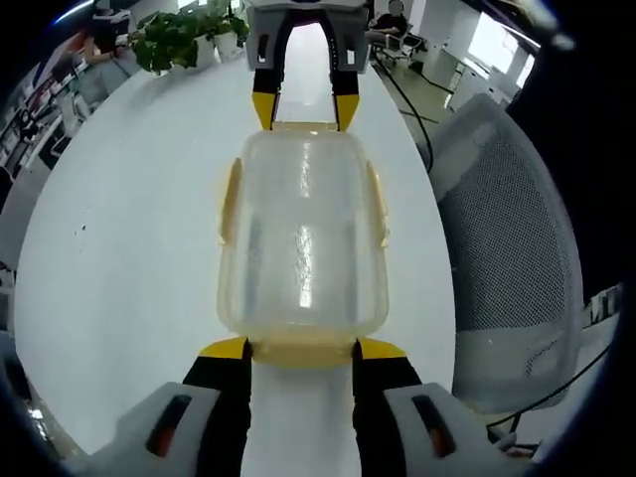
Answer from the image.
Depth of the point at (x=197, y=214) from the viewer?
The depth is 9.1in.
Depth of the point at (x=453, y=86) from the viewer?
The depth is 84.9in.
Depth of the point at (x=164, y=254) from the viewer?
The depth is 8.2in.
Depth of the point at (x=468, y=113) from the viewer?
The depth is 8.6in.
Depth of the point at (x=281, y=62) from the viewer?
The depth is 4.9in.
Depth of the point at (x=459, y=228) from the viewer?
The depth is 10.5in.
